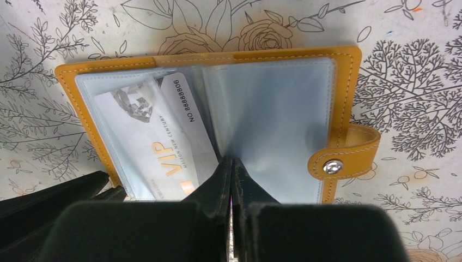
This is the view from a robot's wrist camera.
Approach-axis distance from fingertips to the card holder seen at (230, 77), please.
18 mm
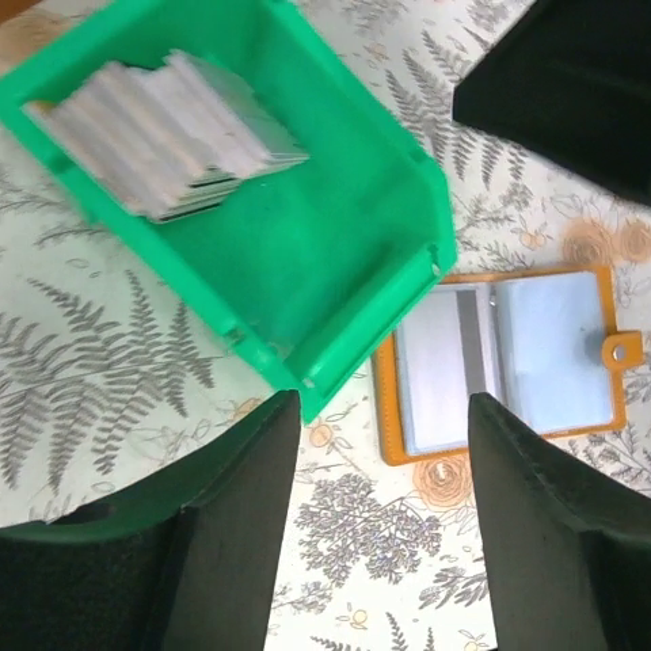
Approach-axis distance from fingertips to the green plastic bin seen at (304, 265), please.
150 mm
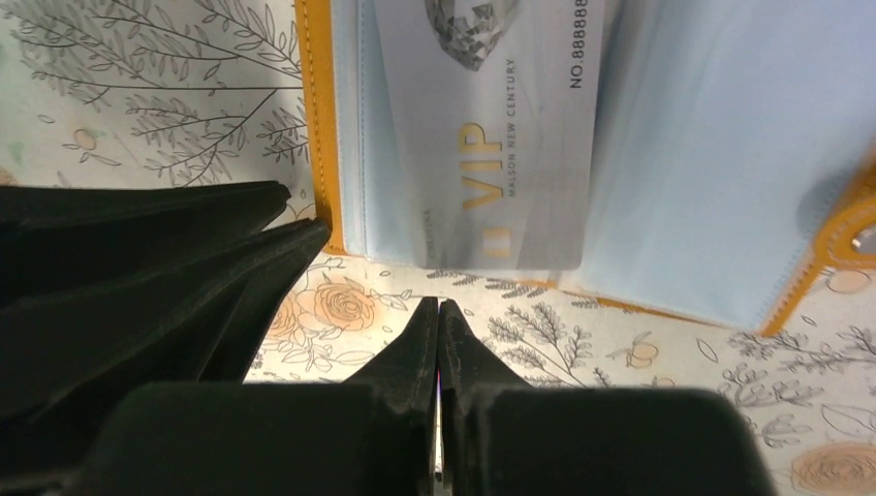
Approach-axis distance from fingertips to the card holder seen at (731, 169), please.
12 mm
